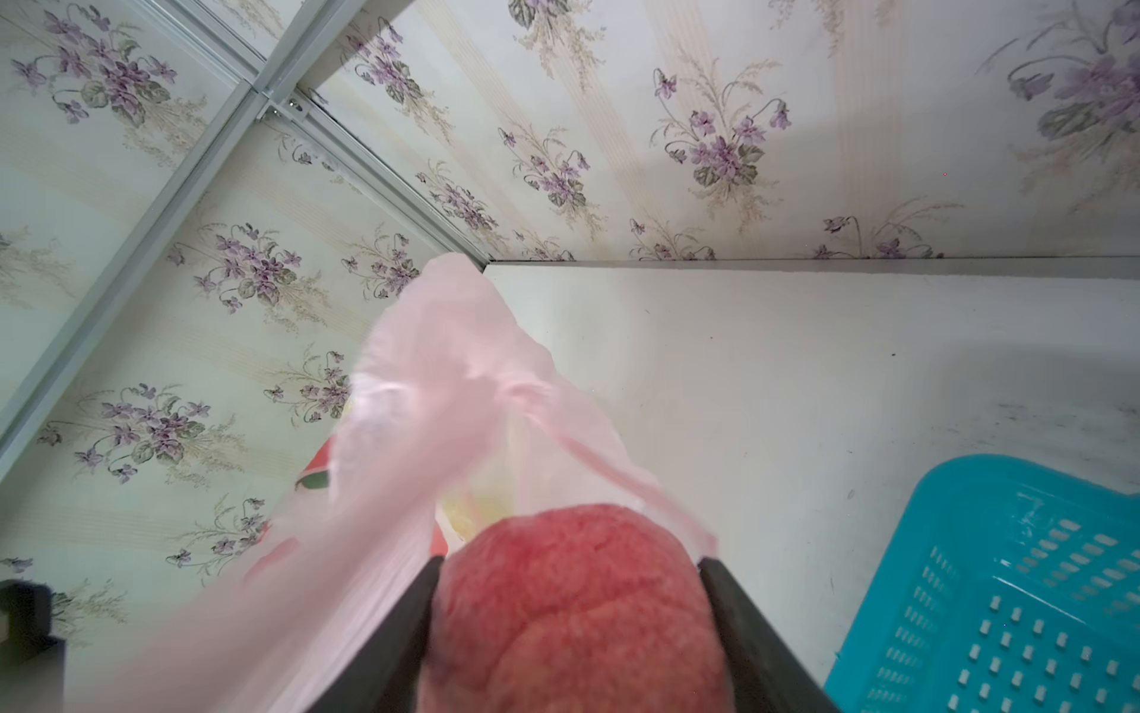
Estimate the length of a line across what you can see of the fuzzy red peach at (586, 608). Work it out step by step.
Physical size ≈ 5.5 cm
Opposite edges: (433, 608), (711, 608)
Apparent size = 711 - 433 = 278 px
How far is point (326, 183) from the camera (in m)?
0.61
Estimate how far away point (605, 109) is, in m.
0.39
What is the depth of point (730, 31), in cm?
29.4
